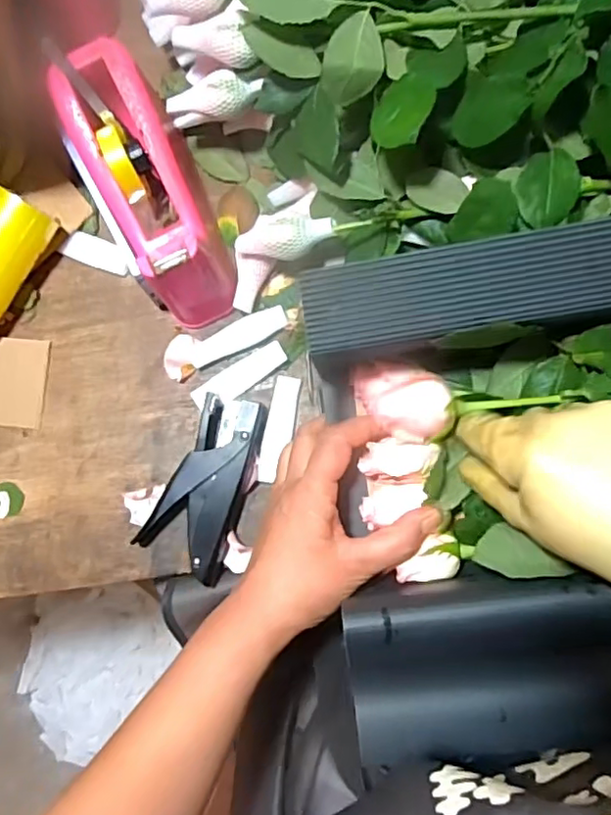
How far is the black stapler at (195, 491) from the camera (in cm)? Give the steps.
Opposite edges: (266, 408), (189, 557)
Actual size ≈ 13.9 cm
Size in pixels = √((266 - 189)² + (557 - 408)²) = 168 px
Focal length ≈ 610 px
Distance from the camera = focal length × actual size / size in pixels = 610 × 13.9 / 168 = 50.5 cm
